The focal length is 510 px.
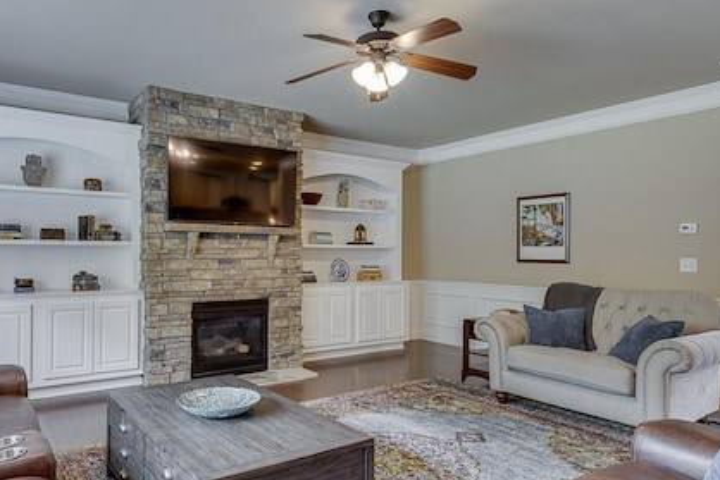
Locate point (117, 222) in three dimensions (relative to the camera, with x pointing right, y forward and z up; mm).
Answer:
(-2430, 4831, 175)

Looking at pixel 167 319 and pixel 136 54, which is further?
pixel 167 319

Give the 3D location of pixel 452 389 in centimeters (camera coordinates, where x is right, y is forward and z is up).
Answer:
(79, 460, -133)

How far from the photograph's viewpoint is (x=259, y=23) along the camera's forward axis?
10.9ft

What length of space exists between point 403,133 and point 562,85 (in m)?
2.01

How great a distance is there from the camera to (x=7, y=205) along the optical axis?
13.9ft

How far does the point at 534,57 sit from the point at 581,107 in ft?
5.53

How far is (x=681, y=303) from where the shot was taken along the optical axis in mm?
4266

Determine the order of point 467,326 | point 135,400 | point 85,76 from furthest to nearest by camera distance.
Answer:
point 467,326, point 85,76, point 135,400

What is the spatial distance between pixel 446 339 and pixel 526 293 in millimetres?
1339

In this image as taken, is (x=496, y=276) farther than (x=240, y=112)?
Yes

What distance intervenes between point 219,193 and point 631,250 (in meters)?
4.12

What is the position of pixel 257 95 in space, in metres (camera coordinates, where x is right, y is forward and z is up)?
(-0.99, 4.82, 1.36)

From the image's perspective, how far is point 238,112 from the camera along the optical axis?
5029mm

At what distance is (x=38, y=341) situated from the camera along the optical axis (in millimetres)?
3916

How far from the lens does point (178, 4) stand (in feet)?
9.94

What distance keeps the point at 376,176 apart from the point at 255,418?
465cm

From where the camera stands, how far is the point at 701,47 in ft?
13.4

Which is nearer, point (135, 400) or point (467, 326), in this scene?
point (135, 400)

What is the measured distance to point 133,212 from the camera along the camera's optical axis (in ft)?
15.3

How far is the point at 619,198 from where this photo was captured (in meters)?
5.60

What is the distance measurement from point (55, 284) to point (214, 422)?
10.4ft

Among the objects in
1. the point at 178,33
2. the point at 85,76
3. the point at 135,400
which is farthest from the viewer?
the point at 85,76
